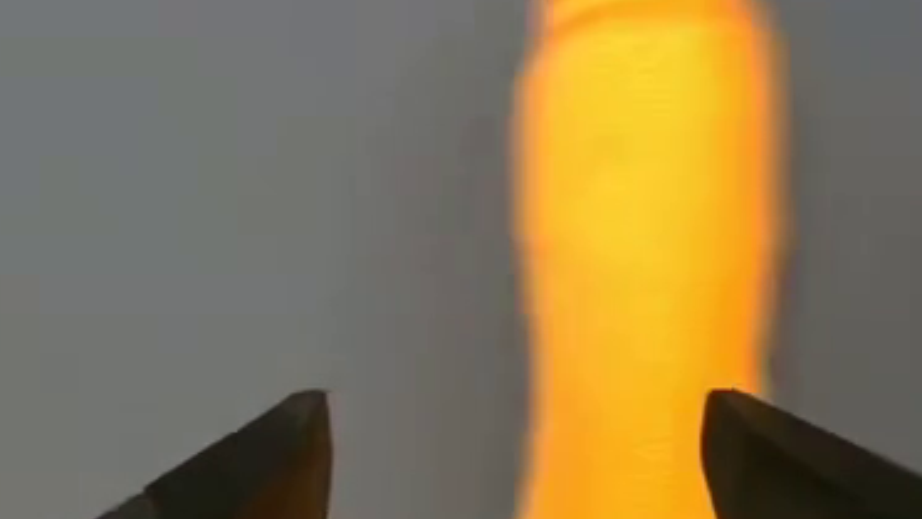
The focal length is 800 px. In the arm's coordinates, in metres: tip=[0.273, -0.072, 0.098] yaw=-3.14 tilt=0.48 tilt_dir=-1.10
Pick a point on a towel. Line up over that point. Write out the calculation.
Towel: pixel (648, 310)
Where the gripper would land: (559, 402)
Offset right in the image ≈ 0.019 m
Offset up in the image ≈ 0.019 m
Image right, in the arm's axes = (cos(yaw), sin(yaw)) = (cos(-3.14), sin(-3.14)) = (-1.000, -0.002)
Image up, in the arm's axes = (-sin(yaw), cos(yaw)) = (0.002, -1.000)
Move = offset right × image right + offset up × image up = 0.019 × (-1.000, -0.002) + 0.019 × (0.002, -1.000) = (-0.019, -0.019) m
New position = tip + move = (0.273, -0.072) + (-0.019, -0.019) = (0.254, -0.091) m
Length of the move = √((-0.019)² + (-0.019)²) = 0.027 m
Lined up to begin with (within 0.02 m)? 0.027 ≥ 0.02, so no
